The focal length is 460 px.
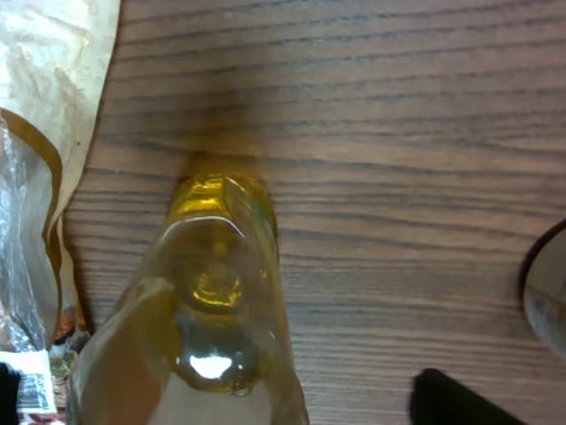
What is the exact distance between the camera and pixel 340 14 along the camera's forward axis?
174 mm

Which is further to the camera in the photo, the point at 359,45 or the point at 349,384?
the point at 349,384

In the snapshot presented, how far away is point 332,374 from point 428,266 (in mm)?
67

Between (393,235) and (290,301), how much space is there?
0.053 m

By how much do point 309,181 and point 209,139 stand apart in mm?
44

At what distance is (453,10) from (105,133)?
0.140 meters

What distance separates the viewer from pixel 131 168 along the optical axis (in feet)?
0.603

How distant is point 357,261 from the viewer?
7.97 inches

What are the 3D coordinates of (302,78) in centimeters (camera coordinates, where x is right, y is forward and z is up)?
(0.7, 17.9, 5.2)

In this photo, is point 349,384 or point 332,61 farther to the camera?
point 349,384

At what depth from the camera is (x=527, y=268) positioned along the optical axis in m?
0.209

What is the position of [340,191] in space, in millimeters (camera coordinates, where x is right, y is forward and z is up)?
(23, 193, 9)

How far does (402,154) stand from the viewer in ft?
0.625

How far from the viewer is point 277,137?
0.607ft

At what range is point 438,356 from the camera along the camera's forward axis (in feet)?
0.717

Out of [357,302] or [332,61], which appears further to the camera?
[357,302]

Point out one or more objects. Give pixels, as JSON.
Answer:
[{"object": "bottle", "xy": [201, 340]}]

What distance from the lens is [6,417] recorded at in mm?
75
